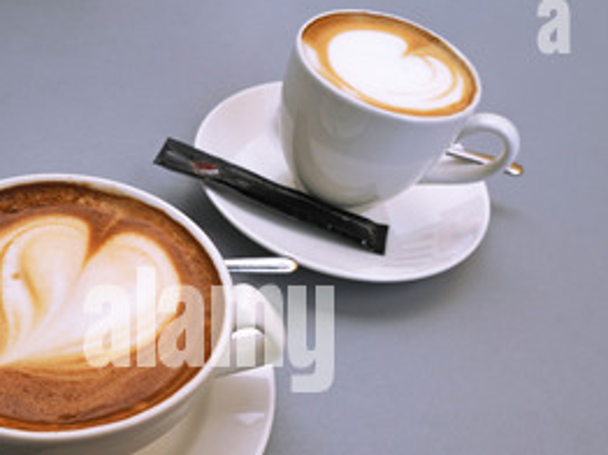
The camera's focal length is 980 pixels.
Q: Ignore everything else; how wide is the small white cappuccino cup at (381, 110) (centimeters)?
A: 8.9
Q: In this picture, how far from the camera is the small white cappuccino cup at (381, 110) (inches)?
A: 16.8
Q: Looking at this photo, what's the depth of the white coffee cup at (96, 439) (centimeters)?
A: 31.3
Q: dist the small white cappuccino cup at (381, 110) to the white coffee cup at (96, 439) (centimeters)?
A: 20.8
